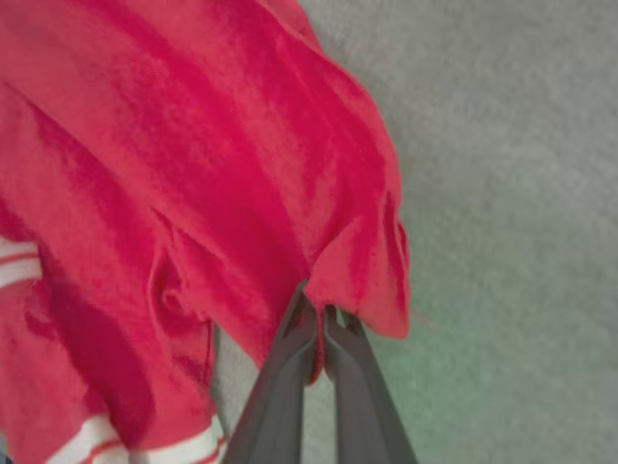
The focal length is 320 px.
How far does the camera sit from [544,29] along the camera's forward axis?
0.386ft

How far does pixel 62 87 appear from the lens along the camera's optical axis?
134 millimetres

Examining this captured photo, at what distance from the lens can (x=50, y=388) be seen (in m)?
0.134

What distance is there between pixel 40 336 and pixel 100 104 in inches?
4.13

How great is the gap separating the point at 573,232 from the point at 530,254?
0.018 m

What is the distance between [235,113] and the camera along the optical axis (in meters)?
0.126

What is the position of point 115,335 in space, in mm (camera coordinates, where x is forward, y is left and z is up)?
(143, 87, -47)

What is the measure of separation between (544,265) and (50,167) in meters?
0.212

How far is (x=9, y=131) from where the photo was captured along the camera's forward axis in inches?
5.71

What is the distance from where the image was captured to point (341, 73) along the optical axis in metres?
0.117

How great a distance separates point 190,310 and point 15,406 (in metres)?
0.094

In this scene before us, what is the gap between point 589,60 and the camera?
117 mm

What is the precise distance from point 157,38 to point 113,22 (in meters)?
0.022

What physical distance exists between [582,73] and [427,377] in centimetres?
13.2

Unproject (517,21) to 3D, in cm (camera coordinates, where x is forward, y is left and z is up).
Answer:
(11.9, -8.0, 8.1)

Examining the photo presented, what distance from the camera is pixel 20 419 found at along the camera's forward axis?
136mm

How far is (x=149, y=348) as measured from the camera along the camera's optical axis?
13.9cm

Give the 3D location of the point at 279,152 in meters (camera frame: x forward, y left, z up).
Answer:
(0.122, 0.011, 0.030)
